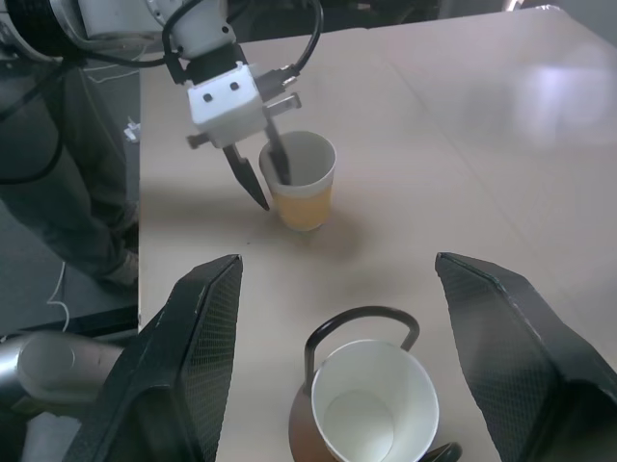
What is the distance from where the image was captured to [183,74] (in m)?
0.28

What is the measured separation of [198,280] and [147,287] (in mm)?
321

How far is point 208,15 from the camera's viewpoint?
26.4 cm

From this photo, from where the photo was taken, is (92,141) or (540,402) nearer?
(540,402)

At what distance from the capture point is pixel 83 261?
3.068ft

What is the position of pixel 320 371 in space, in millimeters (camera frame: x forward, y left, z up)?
(239, -11, -89)

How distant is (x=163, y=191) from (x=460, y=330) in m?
0.42

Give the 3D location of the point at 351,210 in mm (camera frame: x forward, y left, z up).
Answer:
(422, -53, 23)

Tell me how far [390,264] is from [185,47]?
0.26 meters

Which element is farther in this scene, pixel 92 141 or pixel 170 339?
pixel 92 141

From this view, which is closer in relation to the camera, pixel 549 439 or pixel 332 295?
pixel 549 439

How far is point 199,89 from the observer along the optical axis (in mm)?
264

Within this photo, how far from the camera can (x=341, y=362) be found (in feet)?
0.85

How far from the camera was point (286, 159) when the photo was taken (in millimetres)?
335

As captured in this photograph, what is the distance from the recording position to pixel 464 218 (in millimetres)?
421

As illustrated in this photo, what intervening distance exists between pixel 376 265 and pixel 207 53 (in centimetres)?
24.2

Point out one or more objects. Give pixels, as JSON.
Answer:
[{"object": "tan ribbed paper cup", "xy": [300, 184]}]

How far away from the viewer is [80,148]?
0.83 m
